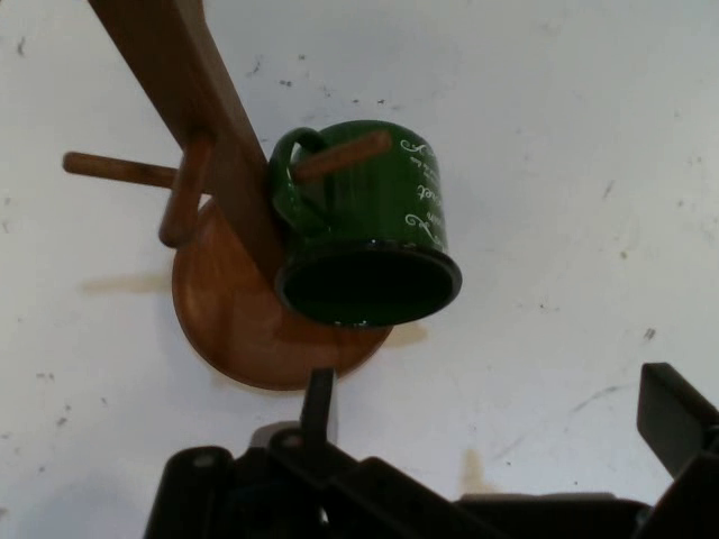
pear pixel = Not visible.
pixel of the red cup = Red cup not visible.
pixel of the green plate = Can't see any green plate.
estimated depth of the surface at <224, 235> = 44.1 cm.
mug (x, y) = <375, 220>
